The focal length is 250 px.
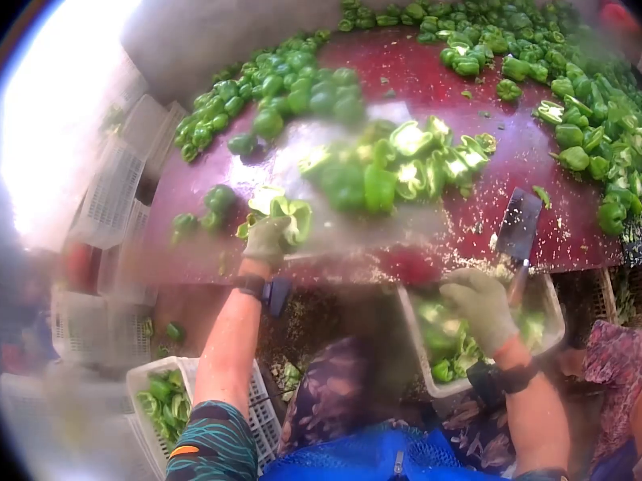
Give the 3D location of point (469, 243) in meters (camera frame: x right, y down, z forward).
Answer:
(0.301, 0.002, 0.438)

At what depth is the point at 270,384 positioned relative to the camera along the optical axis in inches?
28.78

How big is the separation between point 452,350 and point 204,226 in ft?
2.237

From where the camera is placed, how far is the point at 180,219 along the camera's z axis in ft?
2.255

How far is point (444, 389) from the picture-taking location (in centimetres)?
38.5

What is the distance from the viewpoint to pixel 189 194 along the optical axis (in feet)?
2.565

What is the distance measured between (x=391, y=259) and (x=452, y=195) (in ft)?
0.654

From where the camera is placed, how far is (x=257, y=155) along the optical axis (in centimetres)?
71.0

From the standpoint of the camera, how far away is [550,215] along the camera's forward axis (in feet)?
1.229

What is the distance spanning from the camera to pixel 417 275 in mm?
461

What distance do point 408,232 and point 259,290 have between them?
0.313 m

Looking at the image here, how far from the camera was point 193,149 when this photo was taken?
80.4 centimetres

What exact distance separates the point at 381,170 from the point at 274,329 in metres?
0.650

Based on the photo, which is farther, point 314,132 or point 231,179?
point 231,179

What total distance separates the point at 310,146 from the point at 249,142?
0.192 meters

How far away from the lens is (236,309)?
349mm

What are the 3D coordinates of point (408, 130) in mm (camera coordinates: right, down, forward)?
(194, -257, 505)

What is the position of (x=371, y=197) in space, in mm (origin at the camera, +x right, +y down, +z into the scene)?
(99, -85, 476)

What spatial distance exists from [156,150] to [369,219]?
126.6 cm
